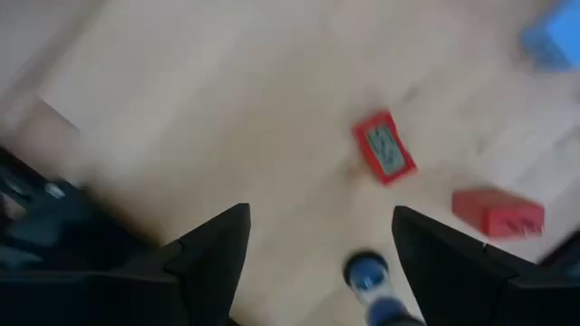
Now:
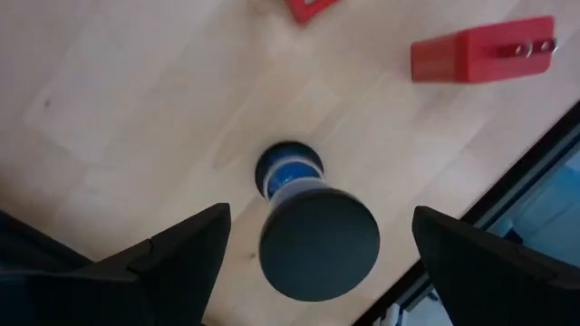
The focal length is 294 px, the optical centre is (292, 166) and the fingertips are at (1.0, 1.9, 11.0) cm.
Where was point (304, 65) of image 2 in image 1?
[381, 205]
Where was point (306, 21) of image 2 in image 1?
[386, 184]
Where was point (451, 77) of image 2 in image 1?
[478, 228]
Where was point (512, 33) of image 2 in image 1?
[517, 213]
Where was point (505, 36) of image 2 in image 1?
[512, 215]
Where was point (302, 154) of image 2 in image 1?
[375, 260]
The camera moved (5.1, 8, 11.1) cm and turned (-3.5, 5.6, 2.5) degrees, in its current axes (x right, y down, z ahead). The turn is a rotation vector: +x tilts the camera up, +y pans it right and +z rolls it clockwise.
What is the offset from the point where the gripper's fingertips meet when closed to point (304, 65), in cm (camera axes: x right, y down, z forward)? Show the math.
Same point in image 1: (381, 205)
Lens distortion: small
Corrected for the turn = (381, 205) rotated by (3.5, -5.6, -2.5) degrees = (351, 183)
Parallax in y = 183 - 65 = 118 px
Pixels from centre = 183 - 166 = 17 px
Depth = (focal length × move down - pixels from centre × move ahead) / parallax = (294 × 8 - 17 × 11.1) / 118 = (2352 - 188.7) / 118 = 2163.3 / 118 = 18.3 cm
Right of the camera = (x - centre x) × depth / focal length = (304 - 292) × 18.3 / 294 = 0.7 cm
Down from the camera = (y - centre y) × depth / focal length = (65 - 166) × 18.3 / 294 = -6.3 cm
Offset = (right, down, depth) - fingertips = (0.7, -6.3, 18.3) - (1.0, 1.9, 11.0) = (-0.3, -8.2, 7.3) cm
Would closing now pinch that exact spot? no
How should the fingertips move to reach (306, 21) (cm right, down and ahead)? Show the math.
Same point in image 1: (386, 184)
Lens distortion: small
Corrected for the turn = (386, 184) rotated by (3.5, -5.6, -2.5) degrees = (355, 162)
Parallax in y = 162 - 21 = 141 px
Pixels from centre = 162 - 166 = -4 px
Depth = (focal length × move down - pixels from centre × move ahead) / parallax = (294 × 8 - (-4) × 11.1) / 141 = (2352 - (-44.4)) / 141 = 2396.4 / 141 = 17.0 cm
Right of the camera = (x - centre x) × depth / focal length = (306 - 292) × 17.0 / 294 = 0.8 cm
Down from the camera = (y - centre y) × depth / focal length = (21 - 166) × 17.0 / 294 = -8.4 cm
Offset = (right, down, depth) - fingertips = (0.8, -8.4, 17.0) - (1.0, 1.9, 11.0) = (-0.2, -10.3, 6.0) cm
Would closing now pinch that exact spot? no
